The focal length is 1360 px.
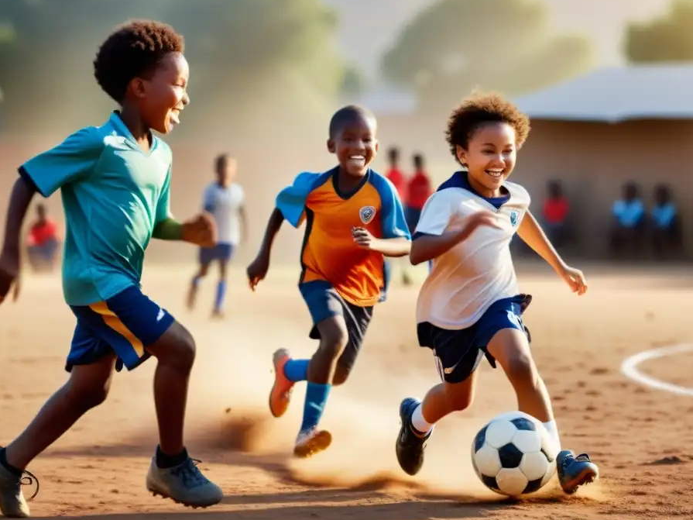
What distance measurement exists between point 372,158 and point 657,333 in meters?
6.56

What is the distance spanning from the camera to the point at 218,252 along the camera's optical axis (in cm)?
1490

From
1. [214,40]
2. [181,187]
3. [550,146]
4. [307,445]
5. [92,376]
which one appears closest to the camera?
[92,376]

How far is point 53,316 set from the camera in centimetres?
1512

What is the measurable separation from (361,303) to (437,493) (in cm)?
132

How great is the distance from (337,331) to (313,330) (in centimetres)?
25

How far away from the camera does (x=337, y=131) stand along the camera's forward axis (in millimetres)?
6954

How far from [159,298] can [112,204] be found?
40.7ft

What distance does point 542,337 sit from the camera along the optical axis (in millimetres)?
12687

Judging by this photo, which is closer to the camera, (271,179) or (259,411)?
(259,411)

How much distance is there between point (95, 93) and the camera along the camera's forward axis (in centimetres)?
6832

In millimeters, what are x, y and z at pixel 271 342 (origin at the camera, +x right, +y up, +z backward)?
(-655, -715, -11889)

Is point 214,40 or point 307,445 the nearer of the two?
point 307,445

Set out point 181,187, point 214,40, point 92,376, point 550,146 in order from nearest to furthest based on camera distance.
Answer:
point 92,376 → point 550,146 → point 181,187 → point 214,40

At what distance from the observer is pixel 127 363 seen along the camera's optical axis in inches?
207

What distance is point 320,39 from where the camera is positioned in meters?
79.2

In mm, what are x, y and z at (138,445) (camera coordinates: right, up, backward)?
(-1107, -991, -7276)

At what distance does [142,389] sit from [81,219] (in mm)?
4405

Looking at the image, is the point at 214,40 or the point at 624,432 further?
the point at 214,40

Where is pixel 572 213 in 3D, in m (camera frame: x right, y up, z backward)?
(4.48, 0.92, -27.02)

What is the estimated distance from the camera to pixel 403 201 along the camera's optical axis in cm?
2070

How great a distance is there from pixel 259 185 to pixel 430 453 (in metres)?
28.8

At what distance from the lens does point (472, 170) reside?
19.2 feet
